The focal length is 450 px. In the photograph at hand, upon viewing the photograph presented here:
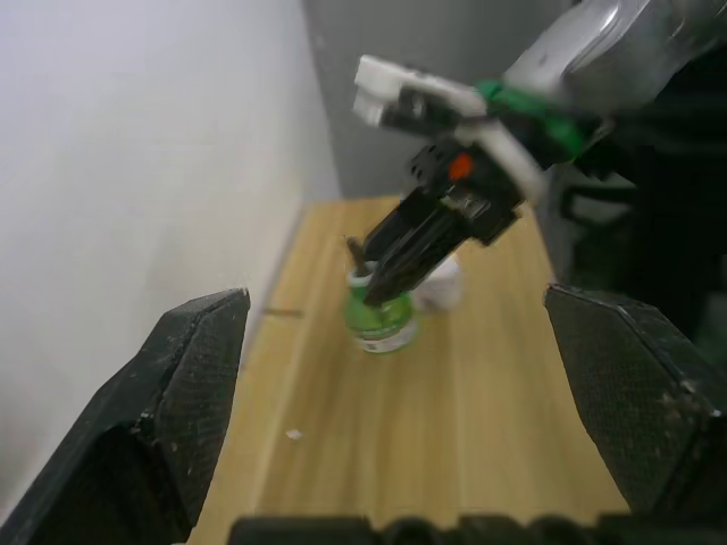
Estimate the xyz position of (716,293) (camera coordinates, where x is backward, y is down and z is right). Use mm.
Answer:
(-833, 41, 679)

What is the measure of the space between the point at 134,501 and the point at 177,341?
24mm

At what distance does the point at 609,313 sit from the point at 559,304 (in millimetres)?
20

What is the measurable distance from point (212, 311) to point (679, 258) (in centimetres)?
104.0

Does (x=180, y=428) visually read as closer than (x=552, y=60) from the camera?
Yes

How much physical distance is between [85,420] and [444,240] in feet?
0.732

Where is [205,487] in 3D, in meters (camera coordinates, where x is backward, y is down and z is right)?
(-0.075, 0.036, -0.026)

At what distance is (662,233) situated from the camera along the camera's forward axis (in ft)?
2.926

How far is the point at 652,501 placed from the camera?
6.7 centimetres

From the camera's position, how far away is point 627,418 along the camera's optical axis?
7.3 centimetres

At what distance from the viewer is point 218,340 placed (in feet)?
0.278

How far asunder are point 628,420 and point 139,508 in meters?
0.076

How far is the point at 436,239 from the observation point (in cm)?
26.2

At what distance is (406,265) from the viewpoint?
26.7cm

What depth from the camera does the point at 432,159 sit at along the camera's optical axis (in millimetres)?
255

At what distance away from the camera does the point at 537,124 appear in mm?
247

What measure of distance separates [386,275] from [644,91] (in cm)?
17.6

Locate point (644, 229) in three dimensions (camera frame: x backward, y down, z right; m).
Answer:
(-0.924, -0.088, 0.599)

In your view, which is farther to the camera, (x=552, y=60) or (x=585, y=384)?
(x=552, y=60)

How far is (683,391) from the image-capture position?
62 millimetres

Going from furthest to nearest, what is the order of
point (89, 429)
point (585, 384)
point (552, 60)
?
point (552, 60)
point (585, 384)
point (89, 429)

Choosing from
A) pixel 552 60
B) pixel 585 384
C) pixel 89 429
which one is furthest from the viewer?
pixel 552 60

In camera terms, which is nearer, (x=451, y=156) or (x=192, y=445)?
(x=192, y=445)
